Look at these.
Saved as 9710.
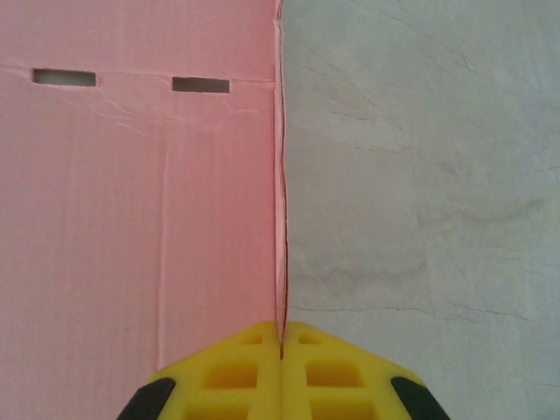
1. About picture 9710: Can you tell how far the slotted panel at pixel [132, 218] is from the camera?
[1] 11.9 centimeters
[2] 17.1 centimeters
1
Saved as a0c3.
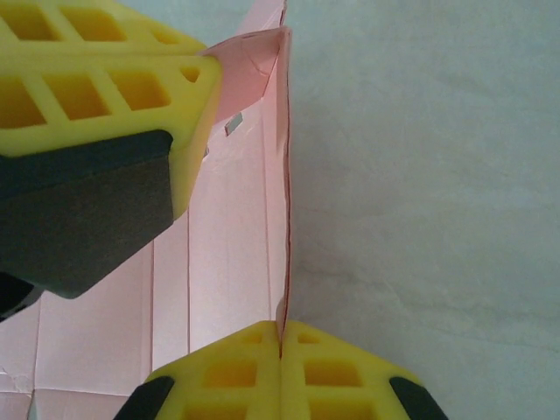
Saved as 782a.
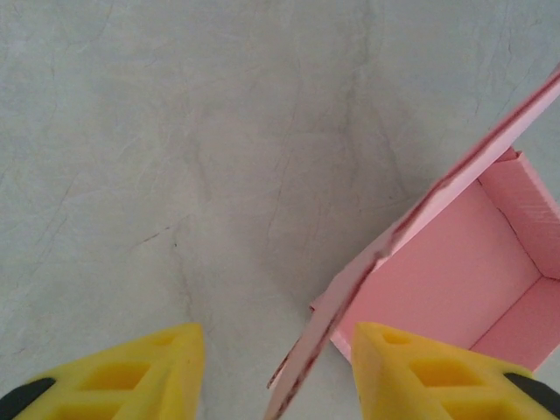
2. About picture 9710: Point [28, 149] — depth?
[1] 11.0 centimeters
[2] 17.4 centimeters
1
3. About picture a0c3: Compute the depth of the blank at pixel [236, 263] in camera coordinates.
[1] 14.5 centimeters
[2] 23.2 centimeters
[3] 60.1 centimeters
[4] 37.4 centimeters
2
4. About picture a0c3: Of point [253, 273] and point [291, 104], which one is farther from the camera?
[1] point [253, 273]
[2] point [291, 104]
2
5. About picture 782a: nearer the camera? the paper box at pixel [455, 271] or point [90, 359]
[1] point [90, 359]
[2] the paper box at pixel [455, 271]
1
